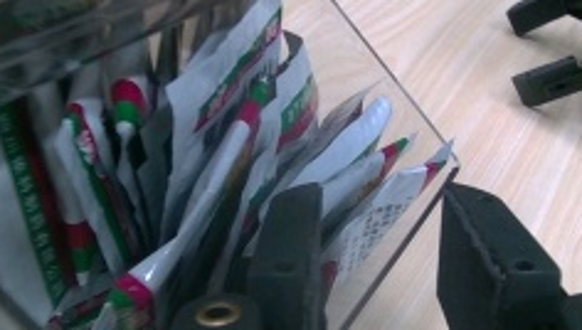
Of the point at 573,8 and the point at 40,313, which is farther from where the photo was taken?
the point at 573,8

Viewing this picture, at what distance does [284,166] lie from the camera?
0.153 m

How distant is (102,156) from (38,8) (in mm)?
46

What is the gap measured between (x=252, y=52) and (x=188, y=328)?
0.087 meters

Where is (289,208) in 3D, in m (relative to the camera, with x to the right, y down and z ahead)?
(0.000, 0.008, 0.095)

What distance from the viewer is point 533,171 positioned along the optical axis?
0.301m

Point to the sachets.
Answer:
(215, 146)

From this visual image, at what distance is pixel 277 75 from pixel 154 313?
7.3 centimetres

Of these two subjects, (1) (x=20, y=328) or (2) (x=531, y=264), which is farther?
(1) (x=20, y=328)

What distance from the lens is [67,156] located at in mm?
116

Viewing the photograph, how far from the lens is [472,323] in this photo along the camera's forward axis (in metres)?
0.083

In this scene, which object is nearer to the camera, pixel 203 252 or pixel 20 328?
pixel 20 328

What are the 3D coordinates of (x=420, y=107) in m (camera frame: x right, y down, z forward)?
(0.081, -0.036, 0.332)

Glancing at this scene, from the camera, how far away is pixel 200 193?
0.372 ft

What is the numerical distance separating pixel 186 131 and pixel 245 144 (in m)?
0.015

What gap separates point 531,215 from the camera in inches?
10.83

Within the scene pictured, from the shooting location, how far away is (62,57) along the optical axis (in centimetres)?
9.8

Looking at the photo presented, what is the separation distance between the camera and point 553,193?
289 millimetres
